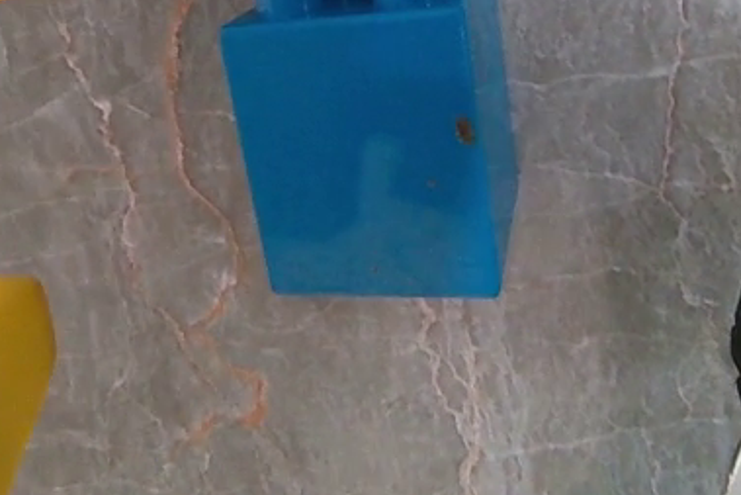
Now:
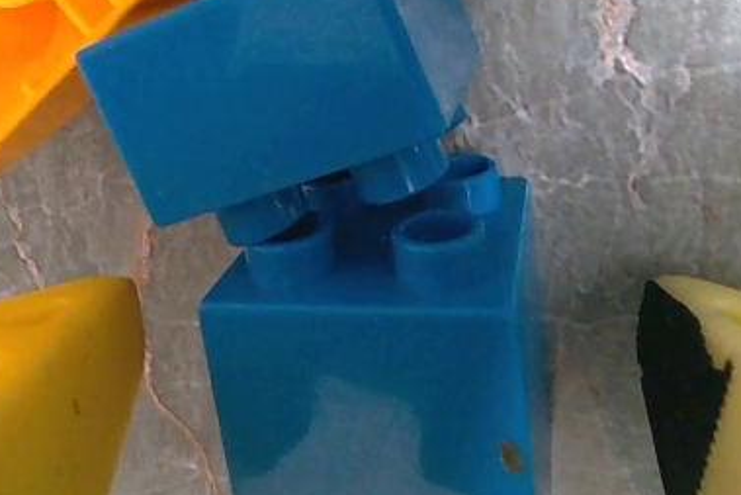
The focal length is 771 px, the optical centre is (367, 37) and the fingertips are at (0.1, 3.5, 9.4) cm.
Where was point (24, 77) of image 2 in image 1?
out of view
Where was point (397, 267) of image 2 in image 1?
out of view
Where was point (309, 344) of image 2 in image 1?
[308, 54]
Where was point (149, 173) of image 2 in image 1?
out of view
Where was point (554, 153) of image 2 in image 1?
out of view
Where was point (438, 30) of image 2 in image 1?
out of view
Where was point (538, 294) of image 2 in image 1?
[503, 62]
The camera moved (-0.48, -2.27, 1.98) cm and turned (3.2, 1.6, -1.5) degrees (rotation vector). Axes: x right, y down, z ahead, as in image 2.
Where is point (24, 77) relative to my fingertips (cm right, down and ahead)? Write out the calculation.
Match in image 1: out of view, so can't triangulate
Depth ≈ 9.5 cm
Right of the camera = (x − centre x) × depth ÷ focal length = (24 − 367) × 9.5 ÷ 771 = -4.2 cm
Down from the camera = (y − centre y) × depth ÷ focal length = (77 − 37) × 9.5 ÷ 771 = 0.5 cm
From the fingertips = (right, down, depth) − fingertips = (-4.2, 0.5, 9.5) − (0.1, 3.5, 9.4) = (-4.3, -3.0, 0.1) cm
Between the fingers? no
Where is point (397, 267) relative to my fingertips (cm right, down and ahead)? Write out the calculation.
Match in image 1: out of view, so can't triangulate
Depth ≈ 7.6 cm
Right of the camera = (x − centre x) × depth ÷ focal length = (397 − 367) × 7.6 ÷ 771 = 0.3 cm
Down from the camera = (y − centre y) × depth ÷ focal length = (267 − 37) × 7.6 ÷ 771 = 2.3 cm
From the fingertips = (right, down, depth) − fingertips = (0.3, 2.3, 7.6) − (0.1, 3.5, 9.4) = (0.2, -1.2, -1.8) cm
Between the fingers? no
